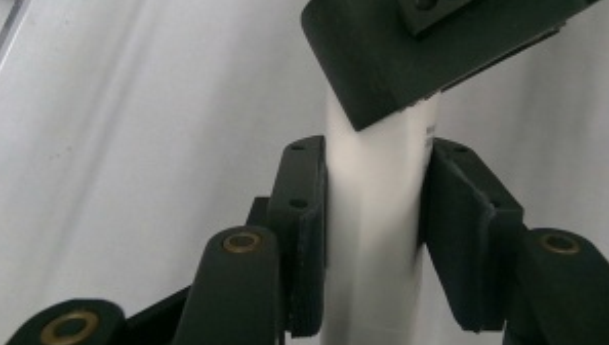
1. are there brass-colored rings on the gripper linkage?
yes, there are
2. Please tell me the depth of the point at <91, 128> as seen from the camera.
6.2 inches
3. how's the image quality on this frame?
a bit soft and grainy
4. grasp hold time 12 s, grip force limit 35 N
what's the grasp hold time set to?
12 s
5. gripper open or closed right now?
It's partly open, with the jaws closed around something between them.
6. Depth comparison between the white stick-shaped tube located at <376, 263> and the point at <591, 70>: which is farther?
the point at <591, 70>
